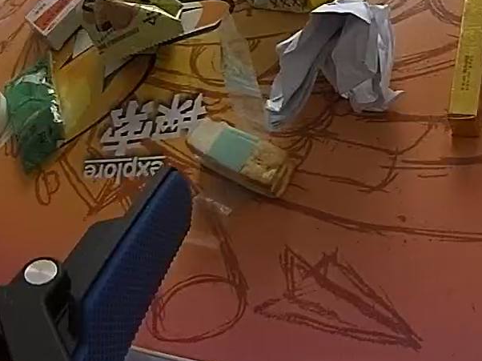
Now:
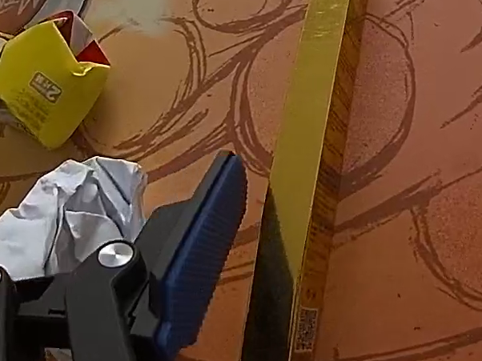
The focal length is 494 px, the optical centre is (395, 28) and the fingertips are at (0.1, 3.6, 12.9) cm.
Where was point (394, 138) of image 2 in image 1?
out of view
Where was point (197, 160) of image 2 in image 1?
[408, 17]
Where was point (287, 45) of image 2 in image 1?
out of view
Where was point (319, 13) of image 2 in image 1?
out of view
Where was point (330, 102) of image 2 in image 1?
out of view
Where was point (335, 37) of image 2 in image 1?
out of view
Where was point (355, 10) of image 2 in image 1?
out of view
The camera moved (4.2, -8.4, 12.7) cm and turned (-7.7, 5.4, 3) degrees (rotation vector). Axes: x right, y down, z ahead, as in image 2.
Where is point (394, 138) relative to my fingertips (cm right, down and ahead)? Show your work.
Same point in image 1: out of view, so can't triangulate
Estimated depth ≈ 14.4 cm
Right of the camera = (x − centre x) × depth / focal length = (394 − 395) × 14.4 / 494 = 0.0 cm
Down from the camera = (y − centre y) × depth / focal length = (138 − 28) × 14.4 / 494 = 3.2 cm
From the fingertips = (right, down, depth) − fingertips = (0.0, 3.2, 14.4) − (0.1, 3.6, 12.9) = (-0.1, -0.4, 1.5) cm
Is that point where the fingertips would close? no
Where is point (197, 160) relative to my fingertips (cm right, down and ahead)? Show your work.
Same point in image 1: (408, 17)
Lens distortion: significant, but it mostly cancels in the depth
With the camera's turn undone = (408, 17) rotated by (7.7, -5.4, -3) degrees = (359, -50)
Disparity in y = -50 − 160 = -210 px
Pixels from centre = -50 − 28 = -78 px
Depth = (focal length × move down − pixels from centre × move ahead) / disparity = (494 × (-8.4) − (-78) × 12.7) / (-210) = (-4149.6 − (-990.6)) / (-210) = -3159 / (-210) = 15.0 cm
Right of the camera ≈ -6.6 cm
Down from the camera ≈ 4.4 cm
From the fingertips = (right, down, depth) − fingertips = (-6.6, 4.4, 15.0) − (0.1, 3.6, 12.9) = (-6.7, 0.8, 2.1) cm
Is that point where the fingertips would close? no
